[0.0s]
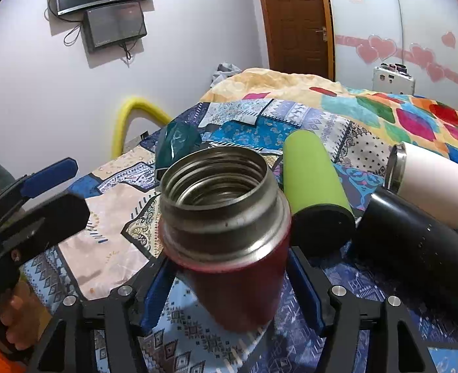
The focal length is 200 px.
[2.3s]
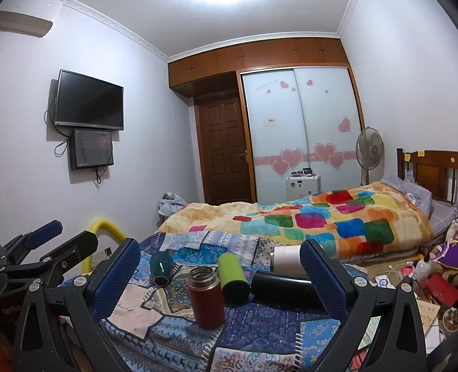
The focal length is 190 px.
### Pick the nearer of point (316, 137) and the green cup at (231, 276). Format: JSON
{"value": "green cup at (231, 276)"}

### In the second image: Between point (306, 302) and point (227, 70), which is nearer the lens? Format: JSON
{"value": "point (306, 302)"}

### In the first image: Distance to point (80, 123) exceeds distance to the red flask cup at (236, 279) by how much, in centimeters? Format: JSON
{"value_cm": 82.5}

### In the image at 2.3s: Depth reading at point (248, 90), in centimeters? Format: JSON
{"value_cm": 223.1}

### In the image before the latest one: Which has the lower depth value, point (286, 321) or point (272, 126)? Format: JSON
{"value": "point (286, 321)"}

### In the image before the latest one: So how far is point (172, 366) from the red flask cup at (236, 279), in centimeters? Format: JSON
{"value_cm": 11.8}

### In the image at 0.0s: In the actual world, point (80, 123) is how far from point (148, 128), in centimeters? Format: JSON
{"value_cm": 52.7}

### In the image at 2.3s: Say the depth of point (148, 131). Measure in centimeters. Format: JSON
{"value_cm": 196.6}

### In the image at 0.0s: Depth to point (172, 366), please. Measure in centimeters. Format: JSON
{"value_cm": 10.7}

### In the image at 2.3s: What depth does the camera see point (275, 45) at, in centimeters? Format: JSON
{"value_cm": 197.2}

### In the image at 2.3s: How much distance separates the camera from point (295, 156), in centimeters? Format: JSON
{"value_cm": 220.7}

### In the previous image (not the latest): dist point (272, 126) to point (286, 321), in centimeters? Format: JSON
{"value_cm": 45.8}

